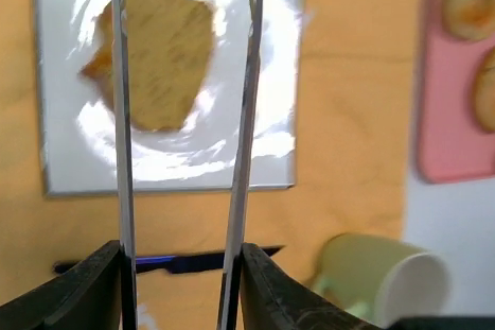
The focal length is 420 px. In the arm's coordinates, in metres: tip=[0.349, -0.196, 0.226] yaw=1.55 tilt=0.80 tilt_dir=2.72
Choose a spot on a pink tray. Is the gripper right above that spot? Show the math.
Pink tray: at (457, 152)
Going straight down, the gripper lands at: (98, 187)
Offset right in the image ≈ 0.401 m
Offset up in the image ≈ 0.024 m
Image right, in the arm's axes = (cos(yaw), sin(yaw)) = (cos(1.55), sin(1.55)) = (0.021, 1.000)
Image up, in the arm's axes = (-sin(yaw), cos(yaw)) = (-1.000, 0.021)
Move = offset right · image right + offset up · image up = 0.401 · (0.021, 1.000) + 0.024 · (-1.000, 0.021) = (-0.016, 0.402) m
New position = tip + move = (0.349, -0.196) + (-0.016, 0.402) = (0.333, 0.206) m
Length of the move = √((-0.016)² + 0.402²) = 0.402 m
Lined up (within 0.02 m)? 0.402 ≥ 0.02, so no
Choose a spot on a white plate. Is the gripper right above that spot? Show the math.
White plate: at (191, 158)
Going straight down, the gripper lands at: (98, 187)
Offset right in the image ≈ 0.079 m
Offset up in the image ≈ 0.022 m
Image right, in the arm's axes = (cos(yaw), sin(yaw)) = (cos(1.55), sin(1.55)) = (0.021, 1.000)
Image up, in the arm's axes = (-sin(yaw), cos(yaw)) = (-1.000, 0.021)
Move = offset right · image right + offset up · image up = 0.079 · (0.021, 1.000) + 0.022 · (-1.000, 0.021) = (-0.020, 0.079) m
New position = tip + move = (0.349, -0.196) + (-0.020, 0.079) = (0.329, -0.117) m
Length of the move = √((-0.020)² + 0.079²) = 0.081 m
Lined up (within 0.02 m)? 0.081 ≥ 0.02, so no
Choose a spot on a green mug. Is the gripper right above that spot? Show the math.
Green mug: at (385, 280)
Going straight down, the gripper lands at: (98, 187)
Offset right in the image ≈ 0.214 m
Offset up in the image ≈ -0.076 m
Image right, in the arm's axes = (cos(yaw), sin(yaw)) = (cos(1.55), sin(1.55)) = (0.021, 1.000)
Image up, in the arm's axes = (-sin(yaw), cos(yaw)) = (-1.000, 0.021)
Move = offset right · image right + offset up · image up = 0.214 · (0.021, 1.000) + (-0.076) · (-1.000, 0.021) = (0.080, 0.212) m
New position = tip + move = (0.349, -0.196) + (0.080, 0.212) = (0.429, 0.016) m
Length of the move = √(0.080² + 0.212²) = 0.227 m
Lined up (within 0.02 m)? 0.227 ≥ 0.02, so no
